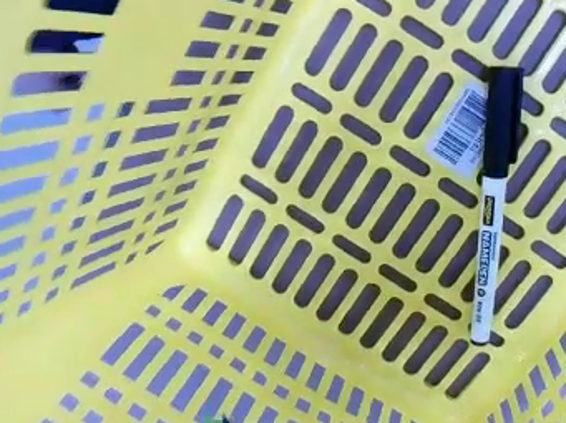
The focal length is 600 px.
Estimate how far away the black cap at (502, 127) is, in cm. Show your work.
Actual size ≈ 4.9 cm
Opposite edges: (499, 177), (506, 66)
Size in the image = √((506 - 499)² + (177 - 66)²) = 111 px
Distance = focal length × actual size / size in the image = 600 × 4.9 / 111 = 26.5 cm
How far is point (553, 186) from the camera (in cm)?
27.8
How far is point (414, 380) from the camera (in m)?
0.32
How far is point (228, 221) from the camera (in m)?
0.31
